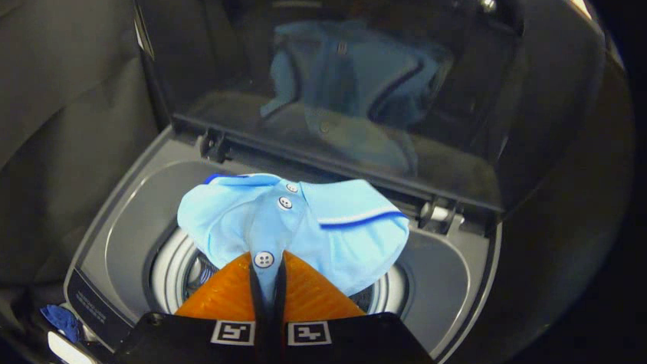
Could you work out the distance between the spot at pixel column 99, row 233 and the top-loading washing machine at column 125, row 231? Report lengths in meters. Roughly is fine. Just the number.
0.03

What distance separates the top-loading washing machine at column 125, row 231 from the camera? Report lengths in meters. Roughly is fine. Just the number.
0.19

The spot at pixel column 429, row 18 or the spot at pixel column 87, row 158, which one's closer?
spot at pixel column 429, row 18

Which one is closer to the lens, the spot at pixel column 195, row 71 or the spot at pixel column 207, row 162, in this image?
spot at pixel column 195, row 71

whether the spot at pixel column 133, row 117 is farther from the viewer than the spot at pixel column 411, row 246
Write 1 for yes and 0 for no.
1

Depth reading at the spot at pixel column 99, row 233? Report lengths in meters. Roughly is fine. Just the number.
0.18

Next, the distance between the spot at pixel column 87, row 158 and the spot at pixel column 411, row 246. Report lengths in meters. Roughly is fine. Just the number.
0.72

